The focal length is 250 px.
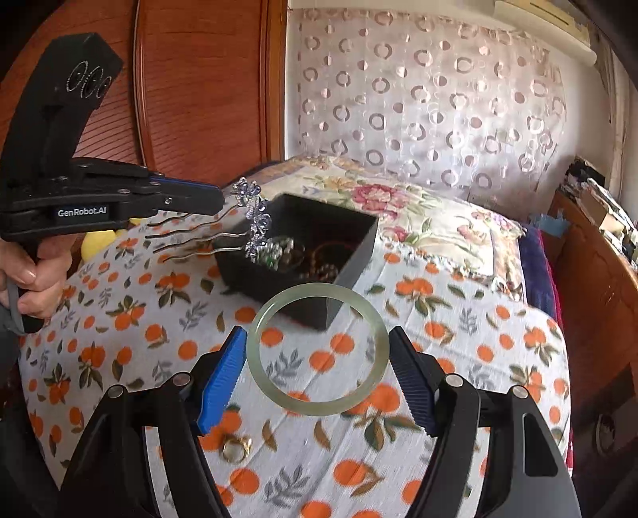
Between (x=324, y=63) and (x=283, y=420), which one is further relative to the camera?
(x=324, y=63)

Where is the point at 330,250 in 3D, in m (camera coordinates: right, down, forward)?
(0.014, -0.021, 0.275)

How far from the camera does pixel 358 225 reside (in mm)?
268

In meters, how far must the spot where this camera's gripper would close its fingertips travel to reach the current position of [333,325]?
0.095

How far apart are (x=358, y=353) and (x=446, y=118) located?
196.2 centimetres

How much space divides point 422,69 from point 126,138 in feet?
6.292

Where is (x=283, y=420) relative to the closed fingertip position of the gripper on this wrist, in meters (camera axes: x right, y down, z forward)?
(-0.026, 0.074, 0.025)

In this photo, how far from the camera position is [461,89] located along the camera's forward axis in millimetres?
1204

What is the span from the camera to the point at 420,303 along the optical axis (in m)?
0.241

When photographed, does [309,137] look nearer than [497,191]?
No

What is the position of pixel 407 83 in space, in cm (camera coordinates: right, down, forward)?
(68.5, -141.7, 138.5)

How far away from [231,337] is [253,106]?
133.0cm

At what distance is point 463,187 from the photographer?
167.3cm

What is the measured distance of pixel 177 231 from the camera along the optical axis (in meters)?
0.339

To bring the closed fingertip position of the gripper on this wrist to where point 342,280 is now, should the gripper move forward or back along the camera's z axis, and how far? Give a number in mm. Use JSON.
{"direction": "forward", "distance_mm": 73}

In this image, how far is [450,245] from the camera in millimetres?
801

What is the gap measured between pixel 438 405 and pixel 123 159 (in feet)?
3.390

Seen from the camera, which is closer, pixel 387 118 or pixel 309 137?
pixel 387 118

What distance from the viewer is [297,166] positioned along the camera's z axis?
1.227m

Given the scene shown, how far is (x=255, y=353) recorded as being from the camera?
11.4cm

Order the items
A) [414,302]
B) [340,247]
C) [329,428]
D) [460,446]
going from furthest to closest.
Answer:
[340,247]
[414,302]
[329,428]
[460,446]

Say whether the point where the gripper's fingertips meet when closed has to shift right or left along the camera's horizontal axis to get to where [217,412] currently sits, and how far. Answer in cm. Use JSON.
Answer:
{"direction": "left", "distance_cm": 3.7}

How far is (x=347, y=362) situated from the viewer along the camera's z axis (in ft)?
0.633

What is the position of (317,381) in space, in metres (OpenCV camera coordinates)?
(0.000, 0.089, 0.179)

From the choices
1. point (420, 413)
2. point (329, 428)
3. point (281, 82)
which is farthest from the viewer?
point (281, 82)

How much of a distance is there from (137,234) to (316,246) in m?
0.312

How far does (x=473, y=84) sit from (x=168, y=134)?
194.6 centimetres
